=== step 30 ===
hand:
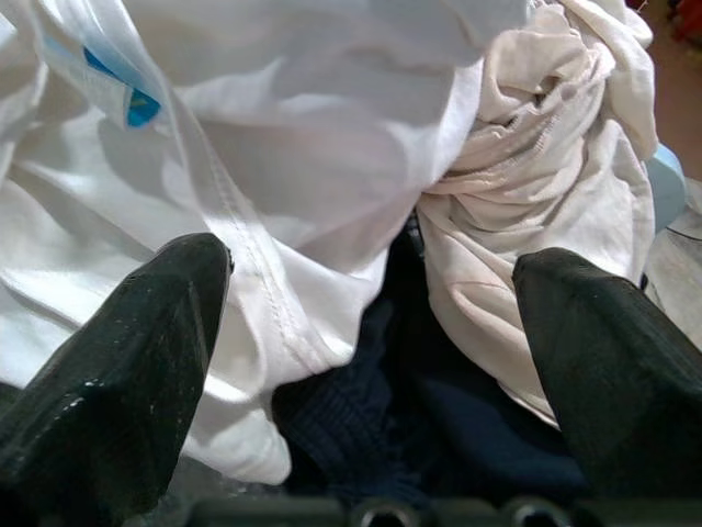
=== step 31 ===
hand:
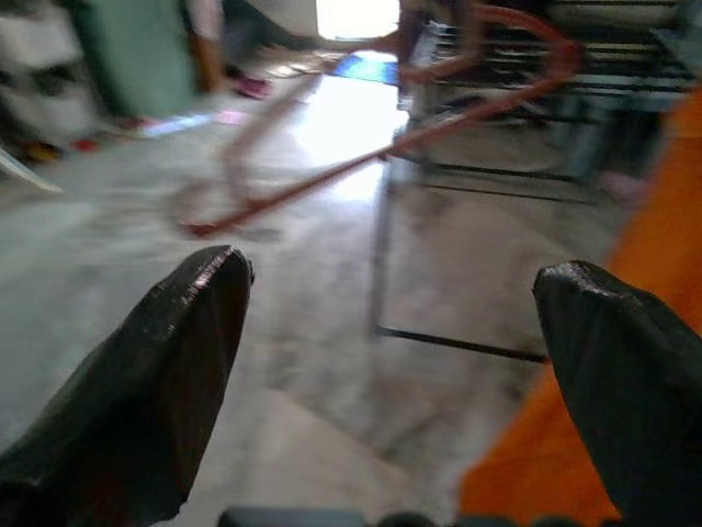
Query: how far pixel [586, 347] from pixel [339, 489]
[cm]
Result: Straight-line distance, pixel [586, 347] to pixel [339, 489]: 82.7 cm.
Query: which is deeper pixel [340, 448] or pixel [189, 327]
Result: For pixel [340, 448] versus pixel [189, 327], the deeper object is pixel [340, 448].
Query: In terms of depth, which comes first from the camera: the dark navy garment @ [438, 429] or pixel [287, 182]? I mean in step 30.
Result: Checking the dark navy garment @ [438, 429] against pixel [287, 182], the one with less depth is pixel [287, 182].
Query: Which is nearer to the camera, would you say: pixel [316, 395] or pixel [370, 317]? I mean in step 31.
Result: Comparing pixel [316, 395] and pixel [370, 317], the smaller distance from the camera belongs to pixel [316, 395].
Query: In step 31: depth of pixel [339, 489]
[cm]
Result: Relative to the camera, pixel [339, 489] sits at a depth of 80.3 cm.
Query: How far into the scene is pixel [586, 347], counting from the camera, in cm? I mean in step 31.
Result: The camera sees pixel [586, 347] at a depth of 8.0 cm.
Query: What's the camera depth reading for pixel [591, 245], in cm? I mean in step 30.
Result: The scene depth at pixel [591, 245] is 21.8 cm.
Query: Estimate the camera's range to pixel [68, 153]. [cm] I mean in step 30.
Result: Seen from the camera, pixel [68, 153] lies at a depth of 15.4 cm.
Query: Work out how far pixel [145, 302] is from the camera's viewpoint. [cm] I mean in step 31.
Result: The distance between the lens and pixel [145, 302] is 7.3 cm.
